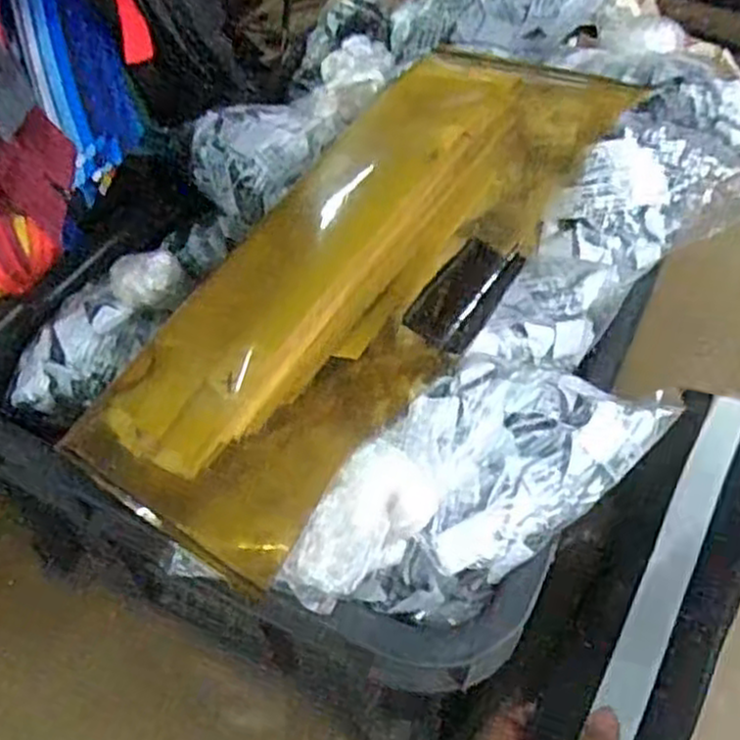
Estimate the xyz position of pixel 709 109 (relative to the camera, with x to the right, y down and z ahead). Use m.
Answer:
(0.231, -0.177, 0.523)

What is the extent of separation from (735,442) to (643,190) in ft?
0.63

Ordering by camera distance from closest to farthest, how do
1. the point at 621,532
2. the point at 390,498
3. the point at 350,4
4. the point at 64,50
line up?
the point at 390,498, the point at 64,50, the point at 621,532, the point at 350,4

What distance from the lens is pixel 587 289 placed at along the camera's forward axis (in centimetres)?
43.4

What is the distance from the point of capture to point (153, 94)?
481 millimetres

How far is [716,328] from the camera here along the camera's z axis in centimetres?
74.5

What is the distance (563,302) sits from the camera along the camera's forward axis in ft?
1.41

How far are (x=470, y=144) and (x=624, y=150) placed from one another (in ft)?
0.35

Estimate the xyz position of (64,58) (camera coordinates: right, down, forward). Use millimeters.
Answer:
(-173, -176, 435)

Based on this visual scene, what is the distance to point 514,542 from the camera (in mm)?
350

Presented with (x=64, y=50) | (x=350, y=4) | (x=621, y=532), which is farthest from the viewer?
(x=350, y=4)

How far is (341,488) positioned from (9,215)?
0.27 m

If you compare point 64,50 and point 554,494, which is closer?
point 554,494

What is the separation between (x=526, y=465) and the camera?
35.2cm

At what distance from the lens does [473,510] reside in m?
0.35

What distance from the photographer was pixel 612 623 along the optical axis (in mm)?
475

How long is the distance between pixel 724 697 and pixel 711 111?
39.5cm

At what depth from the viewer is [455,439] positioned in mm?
352

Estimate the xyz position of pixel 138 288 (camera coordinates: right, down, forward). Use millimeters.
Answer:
(-136, -48, 452)

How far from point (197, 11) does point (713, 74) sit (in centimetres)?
35.9

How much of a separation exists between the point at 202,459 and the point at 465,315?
0.15 m

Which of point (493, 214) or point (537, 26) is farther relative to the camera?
point (537, 26)

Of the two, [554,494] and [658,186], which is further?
[658,186]
